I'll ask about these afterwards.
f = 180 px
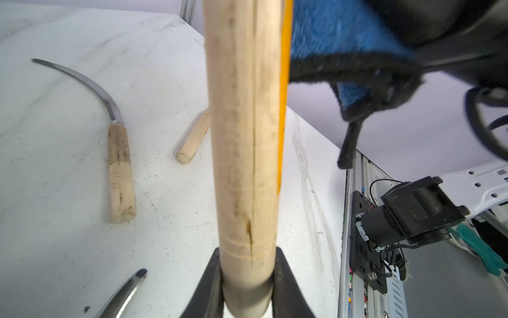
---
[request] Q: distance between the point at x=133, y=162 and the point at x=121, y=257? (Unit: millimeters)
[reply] 112 millimetres.
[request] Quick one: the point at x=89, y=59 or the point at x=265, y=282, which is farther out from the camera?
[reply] The point at x=89, y=59.
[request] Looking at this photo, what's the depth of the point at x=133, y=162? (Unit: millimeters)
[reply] 245 millimetres.
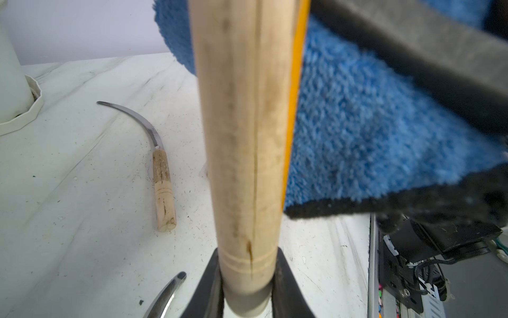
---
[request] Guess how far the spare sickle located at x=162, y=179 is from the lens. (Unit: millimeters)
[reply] 260 millimetres.
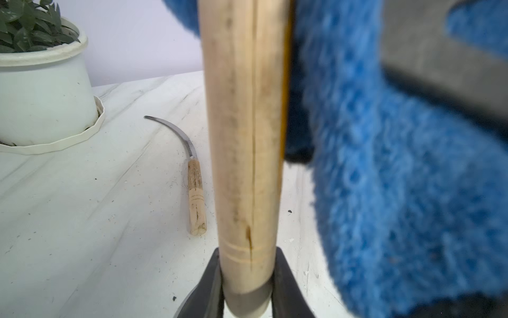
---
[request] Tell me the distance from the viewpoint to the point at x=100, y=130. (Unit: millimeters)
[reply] 337 millimetres.
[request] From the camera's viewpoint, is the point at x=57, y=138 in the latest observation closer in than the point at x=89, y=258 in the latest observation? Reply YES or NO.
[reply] NO.
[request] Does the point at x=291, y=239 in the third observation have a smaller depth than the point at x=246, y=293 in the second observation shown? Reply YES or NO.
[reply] NO.
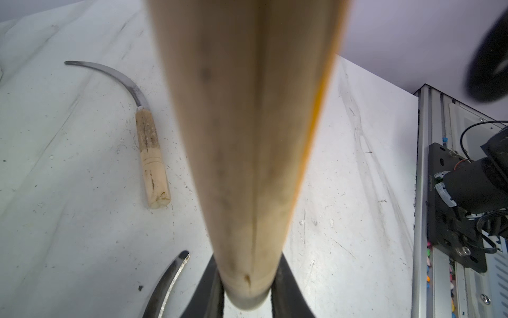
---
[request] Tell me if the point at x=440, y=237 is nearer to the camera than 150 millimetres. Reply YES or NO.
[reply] NO.
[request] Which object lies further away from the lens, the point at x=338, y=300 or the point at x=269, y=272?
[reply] The point at x=338, y=300.
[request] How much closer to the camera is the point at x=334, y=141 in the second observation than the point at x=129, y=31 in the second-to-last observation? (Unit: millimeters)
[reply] 376 millimetres.
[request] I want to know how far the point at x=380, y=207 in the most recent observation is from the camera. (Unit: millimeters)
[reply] 259 millimetres.
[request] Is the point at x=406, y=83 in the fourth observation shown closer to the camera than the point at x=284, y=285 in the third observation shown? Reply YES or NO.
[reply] NO.
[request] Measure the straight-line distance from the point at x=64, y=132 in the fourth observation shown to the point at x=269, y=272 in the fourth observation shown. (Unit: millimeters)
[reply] 296 millimetres.
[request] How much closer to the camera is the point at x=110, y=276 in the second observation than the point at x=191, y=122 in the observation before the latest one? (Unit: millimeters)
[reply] 230 millimetres.
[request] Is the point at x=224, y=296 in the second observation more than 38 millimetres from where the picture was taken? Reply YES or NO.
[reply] YES.
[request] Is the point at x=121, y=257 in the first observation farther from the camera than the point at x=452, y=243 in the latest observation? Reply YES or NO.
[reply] NO.
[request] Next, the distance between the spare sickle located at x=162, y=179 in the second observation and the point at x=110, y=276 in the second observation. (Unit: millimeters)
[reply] 115 millimetres.
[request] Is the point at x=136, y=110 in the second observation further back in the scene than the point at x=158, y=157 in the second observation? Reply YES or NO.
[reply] YES.
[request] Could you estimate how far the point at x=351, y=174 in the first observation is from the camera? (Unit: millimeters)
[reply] 511 millimetres.
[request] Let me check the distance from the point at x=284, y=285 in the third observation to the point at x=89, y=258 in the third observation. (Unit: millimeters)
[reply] 257 millimetres.
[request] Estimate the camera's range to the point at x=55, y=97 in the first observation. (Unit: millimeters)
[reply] 248 millimetres.
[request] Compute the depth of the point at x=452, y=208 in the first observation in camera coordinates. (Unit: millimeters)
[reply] 259 millimetres.
